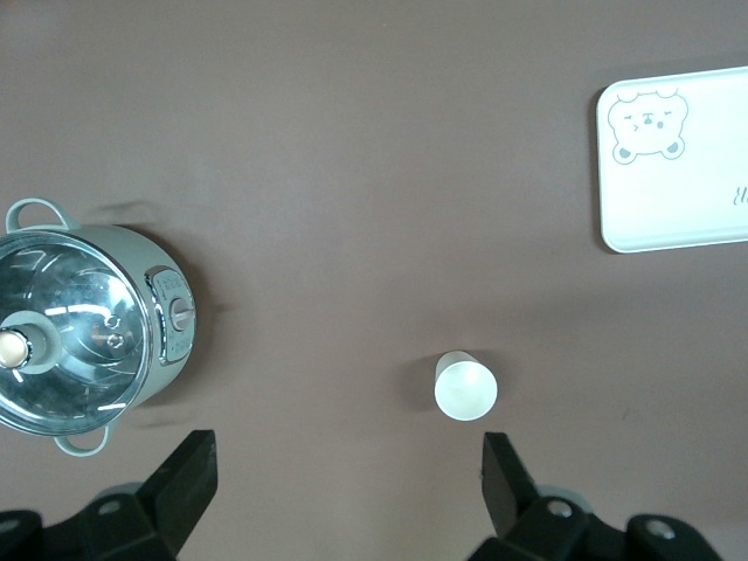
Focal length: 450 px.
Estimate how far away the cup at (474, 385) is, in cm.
54.4
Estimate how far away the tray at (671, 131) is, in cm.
58.2
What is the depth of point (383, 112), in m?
0.60
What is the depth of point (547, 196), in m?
0.61
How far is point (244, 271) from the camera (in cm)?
63.3
